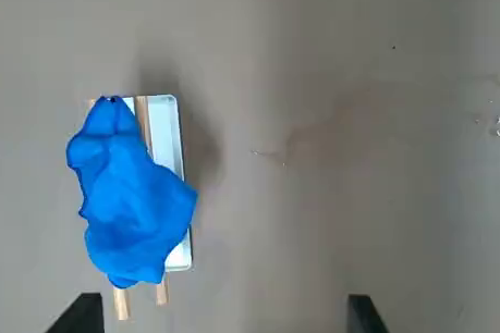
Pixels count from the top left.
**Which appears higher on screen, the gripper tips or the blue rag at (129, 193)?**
the blue rag at (129, 193)

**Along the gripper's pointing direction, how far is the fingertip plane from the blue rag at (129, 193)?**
about 0.254 meters

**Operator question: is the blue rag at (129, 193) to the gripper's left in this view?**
yes

